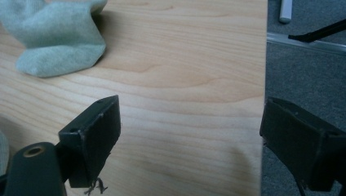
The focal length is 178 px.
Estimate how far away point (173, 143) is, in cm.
11.7
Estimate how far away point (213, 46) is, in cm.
17.3
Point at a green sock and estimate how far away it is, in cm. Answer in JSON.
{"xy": [61, 37], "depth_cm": 15.0}
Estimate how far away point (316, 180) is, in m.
0.064
